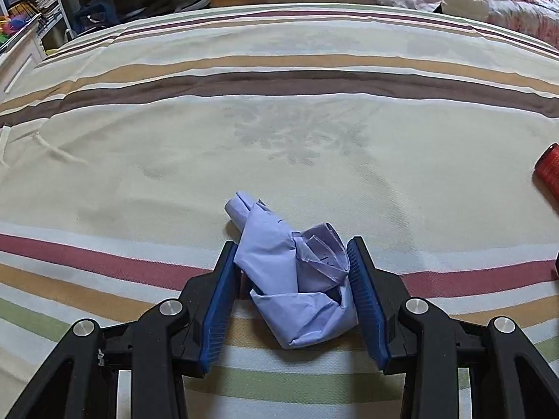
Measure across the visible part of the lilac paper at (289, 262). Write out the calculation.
Physical span ≈ 3.5 cm
Edge pixels: (252, 280), (340, 239)
Apparent span = √((340 - 252)² + (280 - 239)²) = 97 px
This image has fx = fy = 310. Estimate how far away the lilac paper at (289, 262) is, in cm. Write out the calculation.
Depth = focal length · physical span / apparent span = 310 · 3.5 / 97 = 11.2 cm
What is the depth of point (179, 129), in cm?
18.0
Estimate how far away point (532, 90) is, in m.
0.205
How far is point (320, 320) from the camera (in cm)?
9.5
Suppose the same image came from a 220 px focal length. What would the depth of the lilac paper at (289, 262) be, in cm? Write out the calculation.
Depth = focal length · physical span / apparent span = 220 · 3.5 / 97 = 7.9 cm
